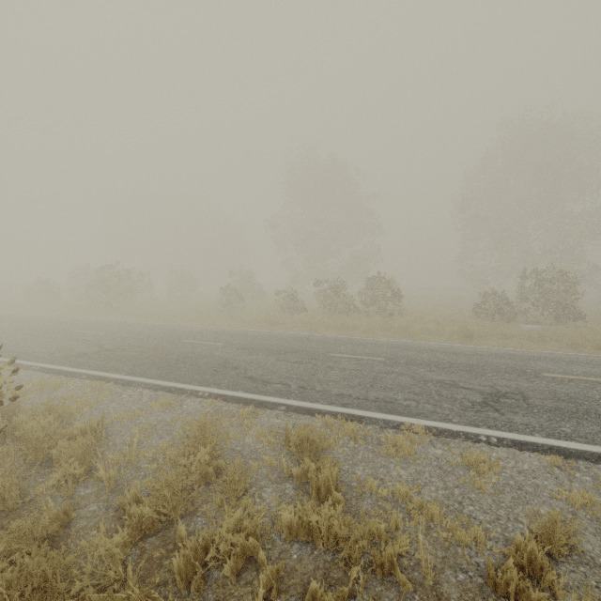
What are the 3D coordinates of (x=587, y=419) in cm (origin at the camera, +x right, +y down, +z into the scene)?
(543, 225, 569)

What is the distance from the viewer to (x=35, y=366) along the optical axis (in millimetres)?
8906

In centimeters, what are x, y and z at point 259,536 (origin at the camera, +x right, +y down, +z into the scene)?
(-43, 251, 320)

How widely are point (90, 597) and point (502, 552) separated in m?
4.11

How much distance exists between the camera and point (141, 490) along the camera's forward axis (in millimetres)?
4062

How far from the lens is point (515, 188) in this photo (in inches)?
1264

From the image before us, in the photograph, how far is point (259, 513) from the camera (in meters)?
3.62

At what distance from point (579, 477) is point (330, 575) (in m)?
4.02

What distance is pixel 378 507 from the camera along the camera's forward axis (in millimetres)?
3791

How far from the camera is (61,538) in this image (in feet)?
11.2

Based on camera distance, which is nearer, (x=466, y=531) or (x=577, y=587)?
(x=577, y=587)

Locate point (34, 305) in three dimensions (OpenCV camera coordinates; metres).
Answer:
(-21.05, 0.41, 23.77)

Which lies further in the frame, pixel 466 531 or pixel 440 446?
pixel 440 446

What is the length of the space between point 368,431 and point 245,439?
2.25m

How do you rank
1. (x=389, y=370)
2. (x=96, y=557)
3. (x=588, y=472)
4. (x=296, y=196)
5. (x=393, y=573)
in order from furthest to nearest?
(x=296, y=196), (x=389, y=370), (x=588, y=472), (x=393, y=573), (x=96, y=557)

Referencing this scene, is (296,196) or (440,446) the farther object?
(296,196)

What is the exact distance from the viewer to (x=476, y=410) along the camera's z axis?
19.8 ft

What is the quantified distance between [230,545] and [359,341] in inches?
379

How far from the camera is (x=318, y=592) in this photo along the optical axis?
8.45ft

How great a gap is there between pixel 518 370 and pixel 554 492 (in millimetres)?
5094

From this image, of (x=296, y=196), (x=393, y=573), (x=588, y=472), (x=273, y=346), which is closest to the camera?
(x=393, y=573)
